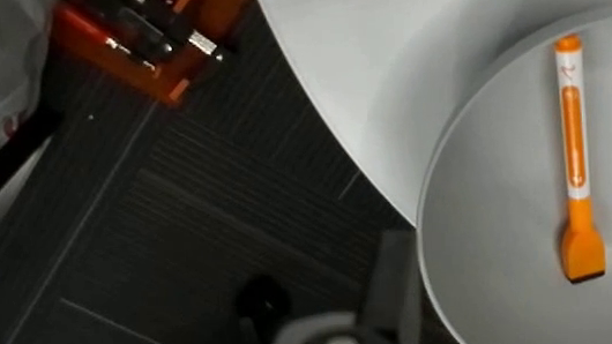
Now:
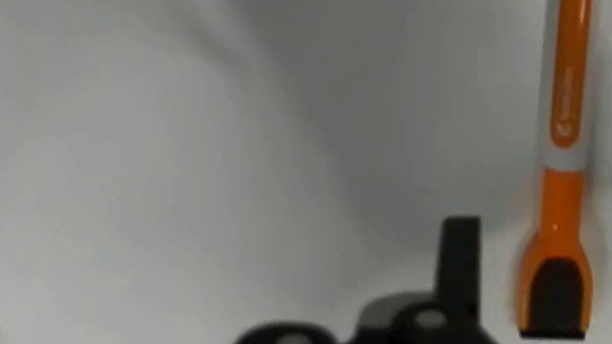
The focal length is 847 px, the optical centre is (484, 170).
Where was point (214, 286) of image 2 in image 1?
out of view
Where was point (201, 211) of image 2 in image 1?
out of view
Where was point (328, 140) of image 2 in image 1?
out of view
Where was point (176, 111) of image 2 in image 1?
out of view
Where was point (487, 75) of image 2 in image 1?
out of view
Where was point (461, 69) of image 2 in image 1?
out of view
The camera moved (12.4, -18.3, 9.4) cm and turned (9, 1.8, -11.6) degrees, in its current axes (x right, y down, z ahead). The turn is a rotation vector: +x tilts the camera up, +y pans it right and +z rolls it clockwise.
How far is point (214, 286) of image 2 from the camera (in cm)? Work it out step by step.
Match in image 1: out of view, so can't triangulate
Estimated depth: about 21.6 cm
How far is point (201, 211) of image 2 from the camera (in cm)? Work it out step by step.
Match in image 1: out of view, so can't triangulate
Estimated depth: about 21.0 cm
